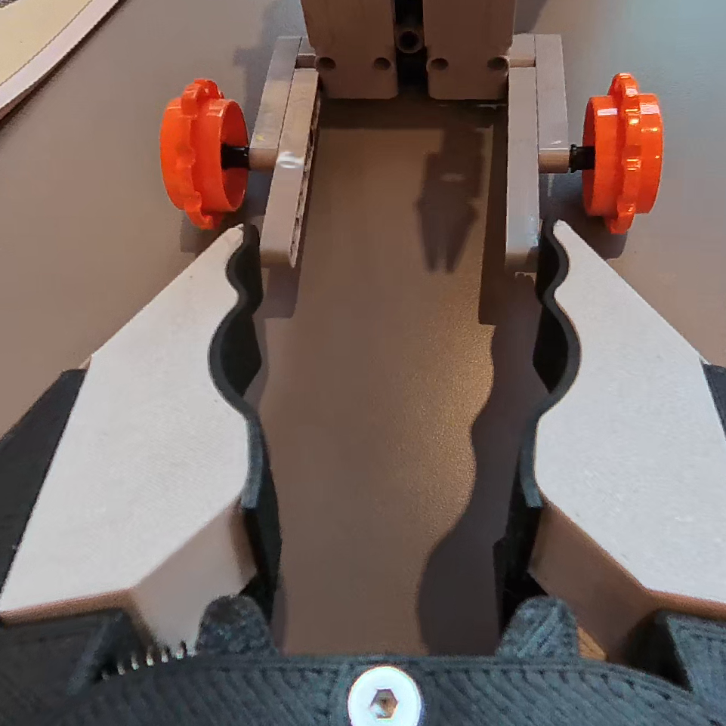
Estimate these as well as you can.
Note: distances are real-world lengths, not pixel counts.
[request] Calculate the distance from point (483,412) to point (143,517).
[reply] around 99 millimeters
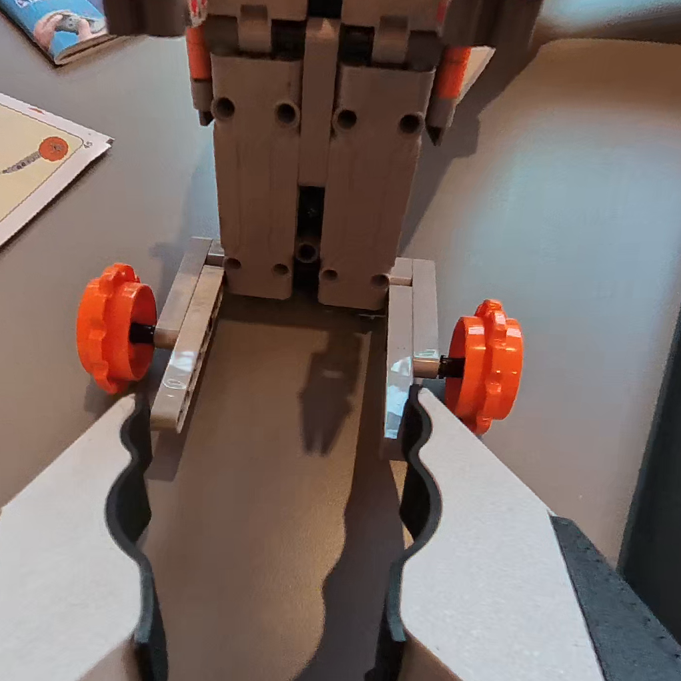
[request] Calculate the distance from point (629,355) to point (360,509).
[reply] around 113 millimeters
